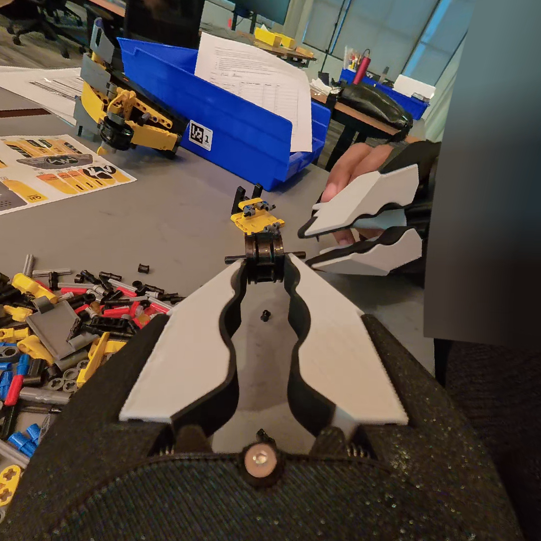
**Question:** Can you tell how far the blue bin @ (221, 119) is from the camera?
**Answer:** 396 mm

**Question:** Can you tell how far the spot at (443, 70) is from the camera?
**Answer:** 5241 mm

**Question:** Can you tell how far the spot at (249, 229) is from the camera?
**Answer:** 324 mm

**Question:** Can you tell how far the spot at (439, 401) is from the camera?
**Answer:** 66 mm

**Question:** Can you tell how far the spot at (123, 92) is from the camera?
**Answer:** 312 mm

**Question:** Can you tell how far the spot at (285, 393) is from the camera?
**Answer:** 194 mm

